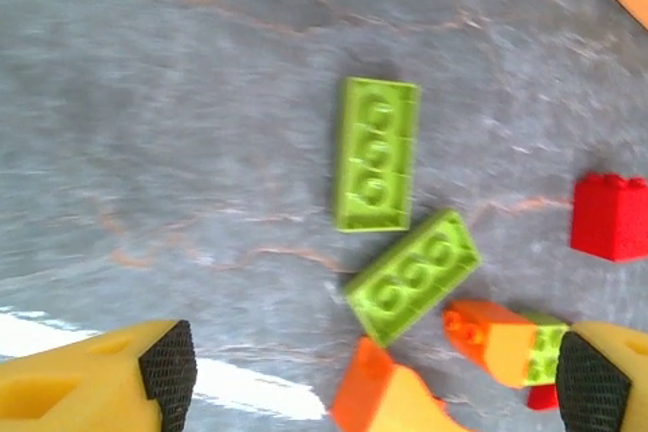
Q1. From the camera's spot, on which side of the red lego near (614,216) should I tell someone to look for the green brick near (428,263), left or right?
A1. left

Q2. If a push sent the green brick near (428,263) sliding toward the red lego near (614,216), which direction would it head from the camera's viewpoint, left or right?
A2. right

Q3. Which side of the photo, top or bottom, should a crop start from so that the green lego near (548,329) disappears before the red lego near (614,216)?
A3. bottom

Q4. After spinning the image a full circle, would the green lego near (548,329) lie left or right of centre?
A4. right

